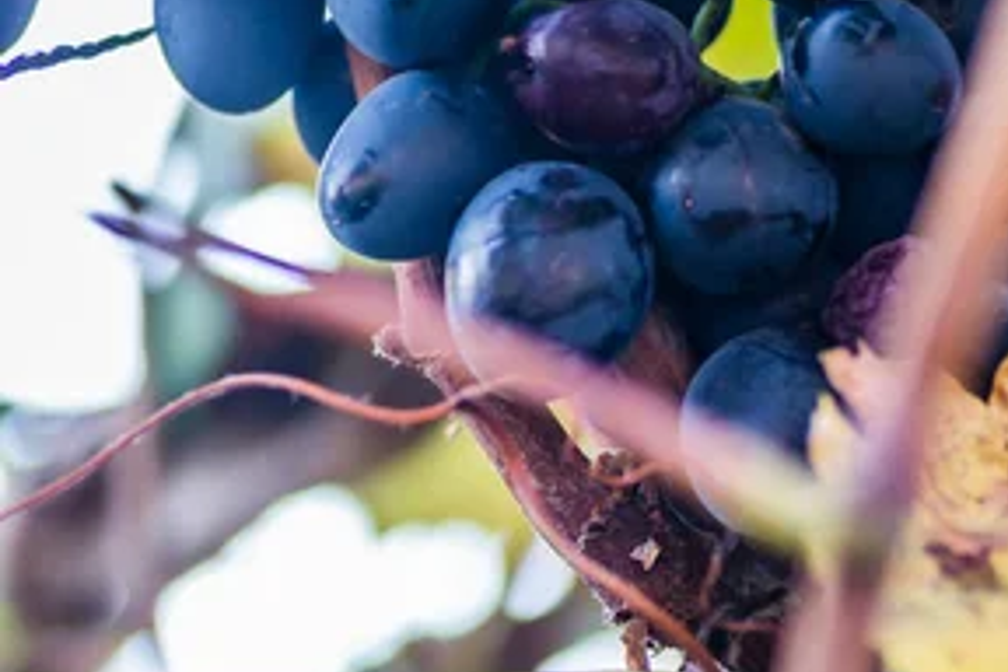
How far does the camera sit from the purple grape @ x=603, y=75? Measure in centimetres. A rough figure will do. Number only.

29

